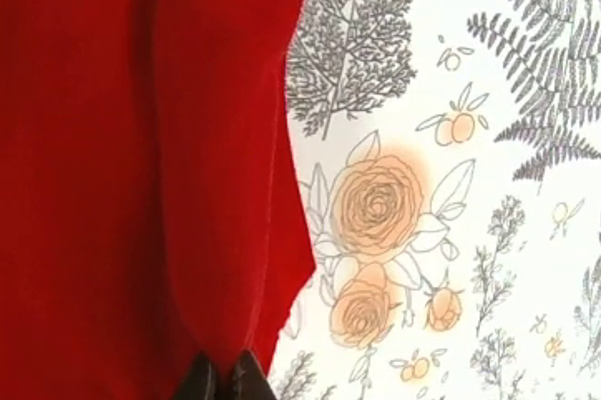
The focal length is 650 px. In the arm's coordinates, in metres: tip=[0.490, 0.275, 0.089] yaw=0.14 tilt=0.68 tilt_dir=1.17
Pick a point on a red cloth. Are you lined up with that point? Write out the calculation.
Red cloth: at (0, 183)
Going straight down, the gripper lands at: (174, 311)
Offset right in the picture ≈ -0.042 m
Offset up in the picture ≈ 0.036 m
Picture right, in the arm's axes = (cos(yaw), sin(yaw)) = (cos(0.14), sin(0.14)) = (0.990, 0.140)
Picture up, in the arm's axes = (-sin(yaw), cos(yaw)) = (-0.140, 0.990)
Move = offset right * picture right + offset up * picture up = -0.042 * (0.990, 0.140) + 0.036 * (-0.140, 0.990) = (-0.047, 0.030) m
Target = tip + move = (0.490, 0.275) + (-0.047, 0.030) = (0.443, 0.305) m
Length of the move = sqrt((-0.047)^2 + 0.030^2) = 0.056 m
Lined up (within 0.02 m)? 0.056 >= 0.02, so no
